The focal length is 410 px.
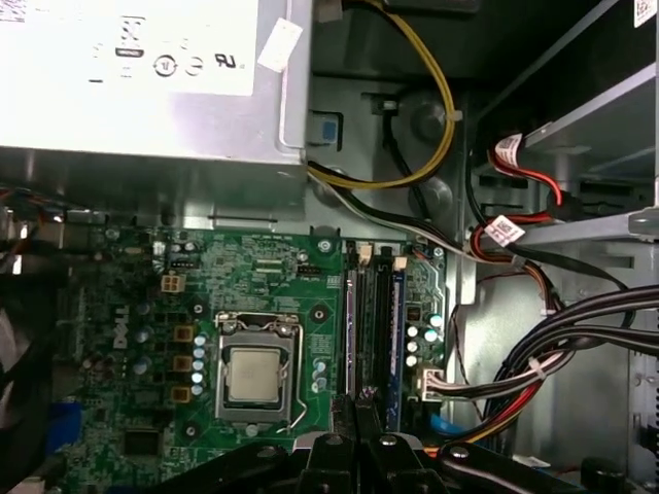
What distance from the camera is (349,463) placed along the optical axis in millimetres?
98

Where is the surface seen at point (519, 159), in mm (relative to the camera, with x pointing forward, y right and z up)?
(225, 106, 52)

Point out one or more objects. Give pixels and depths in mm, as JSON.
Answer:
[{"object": "square silver socket", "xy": [252, 374], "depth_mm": 247}, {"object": "green motherboard", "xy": [258, 279], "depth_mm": 256}]

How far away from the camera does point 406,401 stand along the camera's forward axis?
0.249 m

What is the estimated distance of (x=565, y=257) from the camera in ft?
0.652

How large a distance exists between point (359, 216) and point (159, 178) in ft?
0.482

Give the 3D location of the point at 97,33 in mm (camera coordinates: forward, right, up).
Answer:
(115, -66, 63)

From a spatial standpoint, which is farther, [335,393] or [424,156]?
[424,156]

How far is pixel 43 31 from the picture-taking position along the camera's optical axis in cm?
11.4

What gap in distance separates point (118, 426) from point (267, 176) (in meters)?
0.204

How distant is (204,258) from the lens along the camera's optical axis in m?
0.254

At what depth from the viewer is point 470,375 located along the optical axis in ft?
0.902

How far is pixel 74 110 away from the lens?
0.375 ft

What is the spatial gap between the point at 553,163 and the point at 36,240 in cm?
28.7

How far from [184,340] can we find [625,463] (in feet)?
1.027

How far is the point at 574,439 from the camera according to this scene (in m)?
0.282

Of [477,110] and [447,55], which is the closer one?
[447,55]

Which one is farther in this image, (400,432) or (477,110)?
(477,110)
